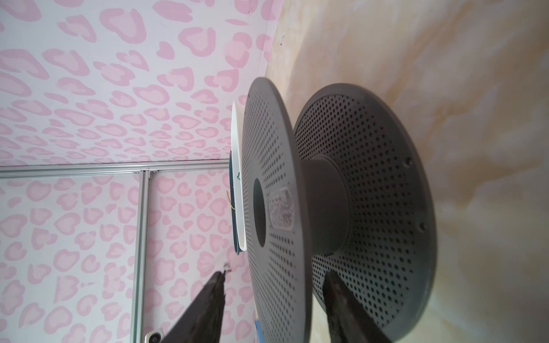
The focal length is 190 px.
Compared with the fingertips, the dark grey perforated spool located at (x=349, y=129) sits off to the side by 57 millimeters to the right.
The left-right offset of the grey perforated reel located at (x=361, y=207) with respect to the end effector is 62 millimeters to the right.
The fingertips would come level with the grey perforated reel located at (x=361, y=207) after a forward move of 46 millimeters.
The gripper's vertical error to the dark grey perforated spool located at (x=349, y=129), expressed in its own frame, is 52 millimeters up.
